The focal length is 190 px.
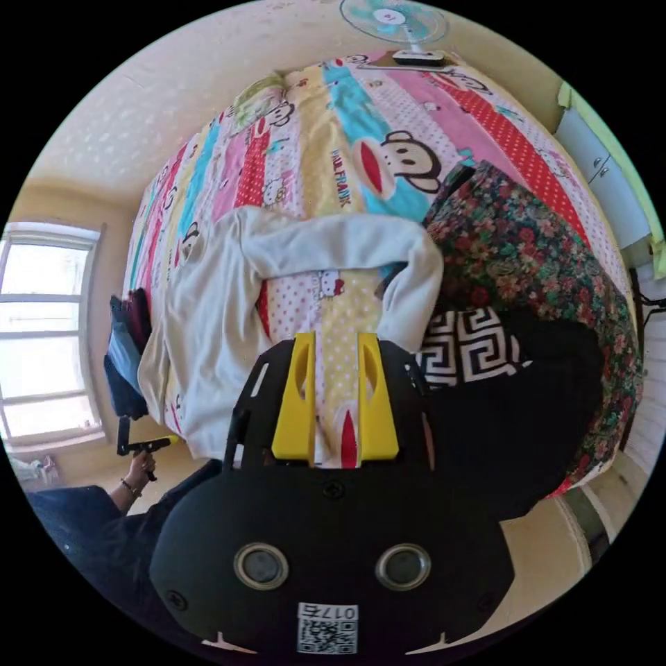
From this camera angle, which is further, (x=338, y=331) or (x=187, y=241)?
(x=187, y=241)

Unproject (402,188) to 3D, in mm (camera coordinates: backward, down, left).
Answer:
(-224, -220, -106)

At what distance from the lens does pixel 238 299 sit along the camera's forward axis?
0.35 meters

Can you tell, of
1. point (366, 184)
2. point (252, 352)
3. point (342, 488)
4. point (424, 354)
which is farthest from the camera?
point (252, 352)

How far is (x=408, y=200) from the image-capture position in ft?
0.73

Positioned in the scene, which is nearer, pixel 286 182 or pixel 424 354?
pixel 424 354

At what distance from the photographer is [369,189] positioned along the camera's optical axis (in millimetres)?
244

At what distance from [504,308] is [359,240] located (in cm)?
20.0

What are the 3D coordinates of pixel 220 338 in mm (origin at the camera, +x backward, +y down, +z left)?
(-376, 2, 235)

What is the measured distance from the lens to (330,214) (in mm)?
272

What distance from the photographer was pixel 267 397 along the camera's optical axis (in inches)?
3.03

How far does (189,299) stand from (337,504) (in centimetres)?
56.3

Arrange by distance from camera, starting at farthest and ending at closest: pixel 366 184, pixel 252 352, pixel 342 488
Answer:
pixel 252 352 → pixel 366 184 → pixel 342 488

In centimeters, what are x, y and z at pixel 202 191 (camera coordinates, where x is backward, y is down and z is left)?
(-43.2, -46.8, 40.9)

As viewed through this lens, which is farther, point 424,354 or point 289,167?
point 289,167

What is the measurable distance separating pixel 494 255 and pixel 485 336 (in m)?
0.12

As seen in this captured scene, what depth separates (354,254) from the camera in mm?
253

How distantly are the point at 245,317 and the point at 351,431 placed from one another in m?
0.28

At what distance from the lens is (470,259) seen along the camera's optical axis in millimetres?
182

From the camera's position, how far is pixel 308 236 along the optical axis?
271 mm

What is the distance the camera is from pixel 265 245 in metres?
0.30

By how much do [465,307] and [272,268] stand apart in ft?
0.97

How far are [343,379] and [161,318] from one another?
24.74 inches
